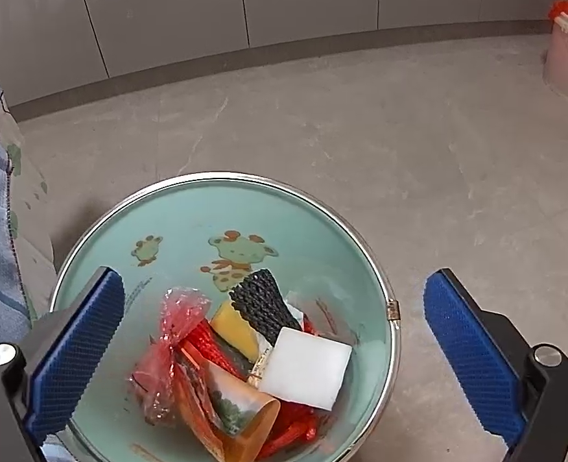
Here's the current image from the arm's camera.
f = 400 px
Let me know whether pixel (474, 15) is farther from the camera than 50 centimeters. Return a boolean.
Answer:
true
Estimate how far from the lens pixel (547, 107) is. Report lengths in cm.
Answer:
94.8
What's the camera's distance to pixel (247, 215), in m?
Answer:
0.303
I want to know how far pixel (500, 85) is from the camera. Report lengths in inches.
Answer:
40.1
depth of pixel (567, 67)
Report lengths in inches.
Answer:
35.5
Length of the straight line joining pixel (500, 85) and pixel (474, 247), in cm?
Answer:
61.9
